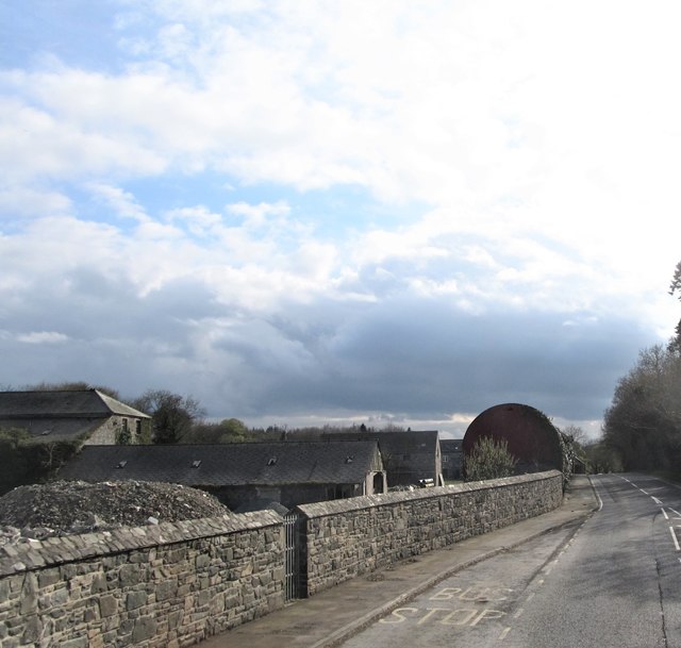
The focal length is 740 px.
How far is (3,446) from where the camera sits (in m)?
57.2

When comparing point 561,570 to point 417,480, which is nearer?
point 561,570

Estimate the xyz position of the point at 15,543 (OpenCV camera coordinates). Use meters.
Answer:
(-3.11, 2.10, 7.06)

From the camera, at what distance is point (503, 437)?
46.8 metres

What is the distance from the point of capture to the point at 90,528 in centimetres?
1150

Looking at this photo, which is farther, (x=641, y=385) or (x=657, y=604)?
(x=641, y=385)

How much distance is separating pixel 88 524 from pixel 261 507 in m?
36.3

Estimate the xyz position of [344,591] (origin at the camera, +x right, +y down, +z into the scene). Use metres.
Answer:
(0.07, 4.79, 13.24)

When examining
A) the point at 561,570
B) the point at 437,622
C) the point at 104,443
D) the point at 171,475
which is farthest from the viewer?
the point at 104,443

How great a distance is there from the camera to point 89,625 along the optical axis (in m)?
7.59

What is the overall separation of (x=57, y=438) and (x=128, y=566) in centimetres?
5625

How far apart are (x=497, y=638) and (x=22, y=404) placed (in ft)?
216

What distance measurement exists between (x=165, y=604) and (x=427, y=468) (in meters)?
68.7

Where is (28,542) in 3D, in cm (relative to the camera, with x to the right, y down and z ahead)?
(-297, 208, 702)

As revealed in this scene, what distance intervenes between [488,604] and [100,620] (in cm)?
686

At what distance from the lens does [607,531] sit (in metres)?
24.4

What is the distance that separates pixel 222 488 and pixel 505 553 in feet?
111

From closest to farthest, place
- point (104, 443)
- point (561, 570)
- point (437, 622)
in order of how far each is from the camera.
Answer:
point (437, 622)
point (561, 570)
point (104, 443)

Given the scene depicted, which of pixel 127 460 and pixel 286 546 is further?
pixel 127 460

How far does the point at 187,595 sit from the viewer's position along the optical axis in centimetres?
930

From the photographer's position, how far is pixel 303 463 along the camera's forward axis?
2005 inches

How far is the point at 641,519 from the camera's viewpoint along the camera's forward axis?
28.3 metres

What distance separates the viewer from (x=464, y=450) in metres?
48.3
